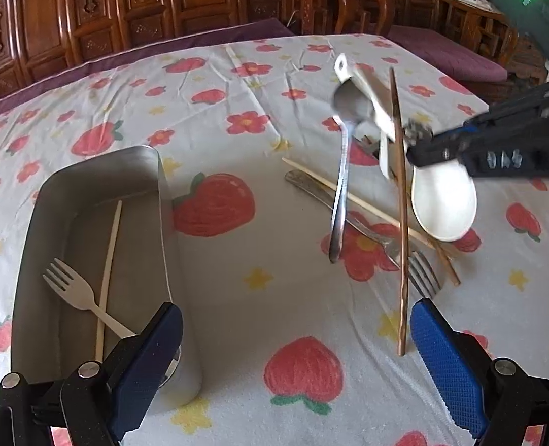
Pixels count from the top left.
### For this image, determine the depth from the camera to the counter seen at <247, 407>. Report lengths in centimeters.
16.7 centimeters

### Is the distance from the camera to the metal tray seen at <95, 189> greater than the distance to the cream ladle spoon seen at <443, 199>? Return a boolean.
true

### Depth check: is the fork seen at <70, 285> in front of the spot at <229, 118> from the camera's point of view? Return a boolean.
true

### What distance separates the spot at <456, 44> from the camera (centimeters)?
100.5 centimeters

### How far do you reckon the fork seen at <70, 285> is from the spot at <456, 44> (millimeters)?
1471 millimeters

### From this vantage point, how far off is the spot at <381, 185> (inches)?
11.5 inches

